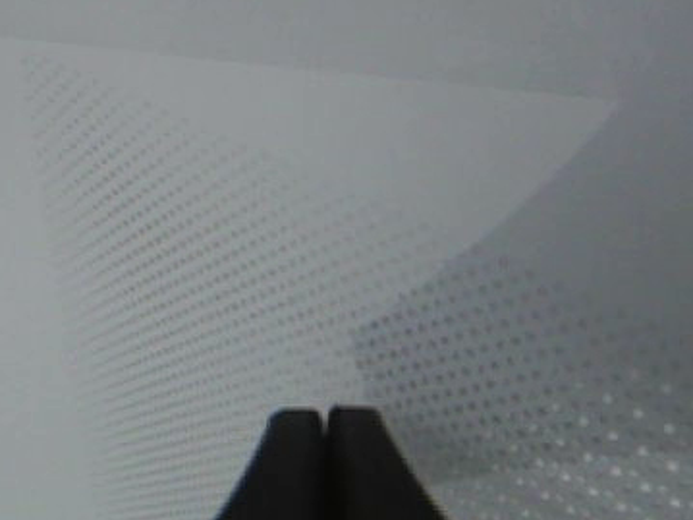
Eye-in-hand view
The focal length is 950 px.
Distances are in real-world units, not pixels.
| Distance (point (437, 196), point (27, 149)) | 7 centimeters |
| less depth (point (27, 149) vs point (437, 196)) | point (437, 196) |
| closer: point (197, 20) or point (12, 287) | point (197, 20) |
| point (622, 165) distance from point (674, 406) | 3 centimeters |
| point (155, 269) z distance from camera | 14 centimeters |
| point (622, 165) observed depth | 9 centimeters |
